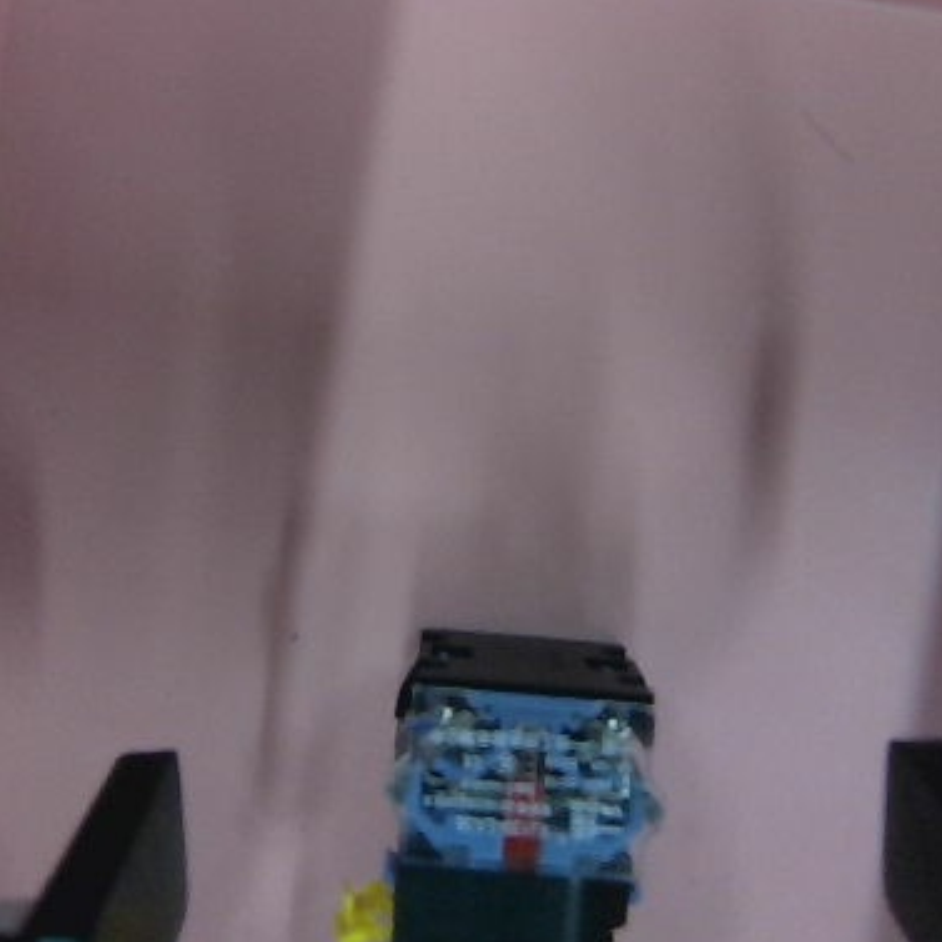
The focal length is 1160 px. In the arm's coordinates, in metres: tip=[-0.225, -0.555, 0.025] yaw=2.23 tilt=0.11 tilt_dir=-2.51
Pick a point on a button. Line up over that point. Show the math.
Button: at (523, 788)
Where the gripper would land: (526, 773)
Offset right in the image ≈ -0.001 m
Offset up in the image ≈ 0.001 m
Image right, in the arm's axes = (cos(yaw), sin(yaw)) = (cos(2.23), sin(2.23)) = (-0.612, 0.790)
Image up, in the arm's axes = (-sin(yaw), cos(yaw)) = (-0.790, -0.612)
Move = offset right * image right + offset up * image up = -0.001 * (-0.612, 0.790) + 0.001 * (-0.790, -0.612) = (0.000, -0.001) m
Goal = tip + move = (-0.225, -0.555) + (0.000, -0.001) = (-0.225, -0.556) m
Length of the move = sqrt(0.000^2 + (-0.001)^2) = 0.001 m
Lined up before the move (within 0.02 m)? 0.001 < 0.02, so yes
